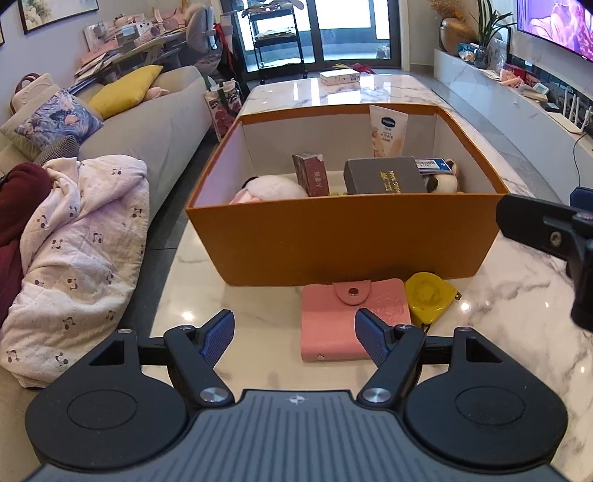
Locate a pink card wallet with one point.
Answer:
(349,319)

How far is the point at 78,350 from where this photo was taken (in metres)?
0.440

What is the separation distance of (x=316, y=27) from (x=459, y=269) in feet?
9.165

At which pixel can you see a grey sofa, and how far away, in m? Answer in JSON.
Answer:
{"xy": [148, 122], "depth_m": 0.904}

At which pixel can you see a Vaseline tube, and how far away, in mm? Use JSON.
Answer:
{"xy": [387, 130], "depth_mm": 332}

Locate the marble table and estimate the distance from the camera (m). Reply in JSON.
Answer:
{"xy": [519, 297], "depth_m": 0.237}

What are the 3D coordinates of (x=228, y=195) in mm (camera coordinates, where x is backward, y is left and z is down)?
(-322, 81, -63)

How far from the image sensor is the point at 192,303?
30.2cm

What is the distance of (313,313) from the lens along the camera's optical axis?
0.826ft

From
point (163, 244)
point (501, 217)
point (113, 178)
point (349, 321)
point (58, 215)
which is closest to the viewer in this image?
point (501, 217)

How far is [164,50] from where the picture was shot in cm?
133.5

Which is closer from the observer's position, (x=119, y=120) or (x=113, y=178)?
(x=113, y=178)

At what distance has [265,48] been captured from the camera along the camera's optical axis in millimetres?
2178

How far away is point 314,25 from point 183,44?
1.362 meters

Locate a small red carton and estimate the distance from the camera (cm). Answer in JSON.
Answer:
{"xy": [311, 178], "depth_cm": 31.2}

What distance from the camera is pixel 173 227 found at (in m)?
1.024

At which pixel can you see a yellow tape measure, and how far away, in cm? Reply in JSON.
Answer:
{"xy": [430, 297], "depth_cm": 24.1}

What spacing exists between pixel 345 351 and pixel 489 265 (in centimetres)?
20.5

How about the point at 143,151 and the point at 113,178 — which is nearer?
the point at 113,178

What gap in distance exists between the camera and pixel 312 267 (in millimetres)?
269

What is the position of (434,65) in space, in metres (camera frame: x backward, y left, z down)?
(-1.925, -1.287, -1.706)

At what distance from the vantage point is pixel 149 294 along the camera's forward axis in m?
0.819

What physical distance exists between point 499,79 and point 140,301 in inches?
84.67
